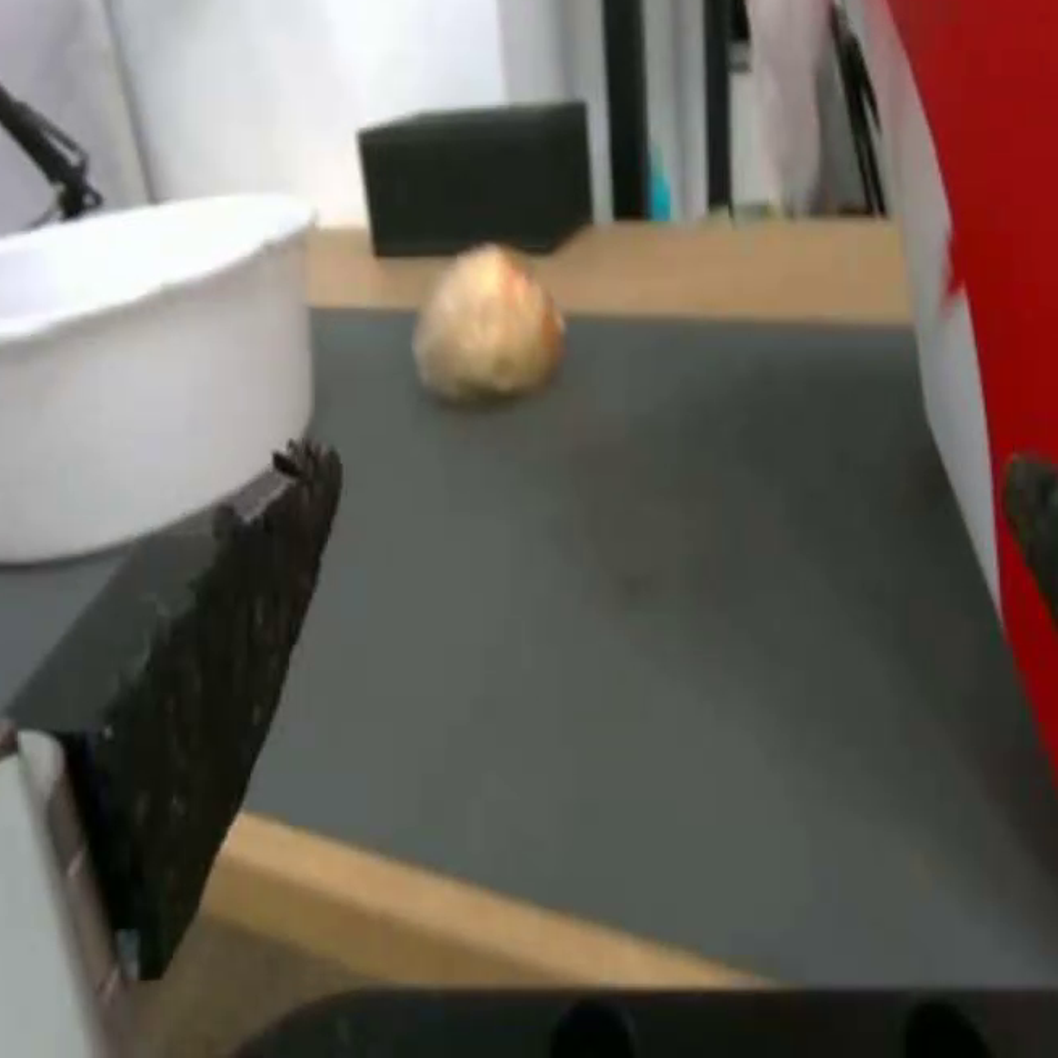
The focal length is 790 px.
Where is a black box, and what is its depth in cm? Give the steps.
Location: (462, 180)
Edges: (367, 190), (588, 174)
Size in pixels = sqrt((588 - 367)^2 + (190 - 174)^2) = 222 px
Actual size ≈ 22.1 cm
Depth = focal length * actual size / size in pixels = 790 * 22.1 / 222 = 78.6 cm
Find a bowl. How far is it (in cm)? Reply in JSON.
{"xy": [68, 385], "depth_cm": 33.0}
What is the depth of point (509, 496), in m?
0.387
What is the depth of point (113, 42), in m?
0.966
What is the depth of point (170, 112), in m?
0.997
